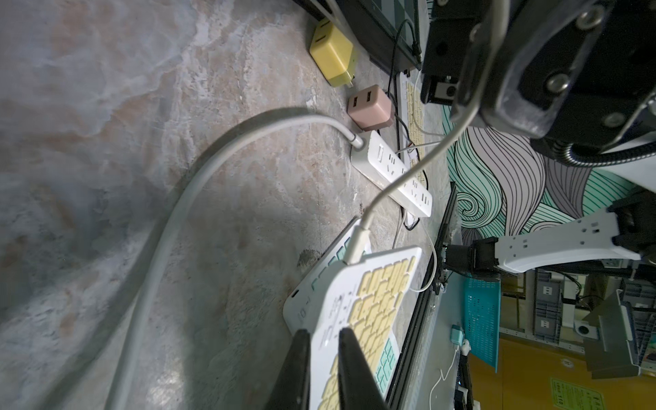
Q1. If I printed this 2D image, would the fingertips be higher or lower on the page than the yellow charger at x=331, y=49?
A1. In the 2D image, the fingertips appear lower than the yellow charger at x=331, y=49.

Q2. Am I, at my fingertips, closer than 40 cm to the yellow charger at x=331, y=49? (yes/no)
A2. yes

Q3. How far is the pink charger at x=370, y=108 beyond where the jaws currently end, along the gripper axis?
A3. That'd be 214 mm.

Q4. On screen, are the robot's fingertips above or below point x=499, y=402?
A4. In the picture, the robot's fingertips are above point x=499, y=402.

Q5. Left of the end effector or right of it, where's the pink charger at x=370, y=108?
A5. Right, that's it.

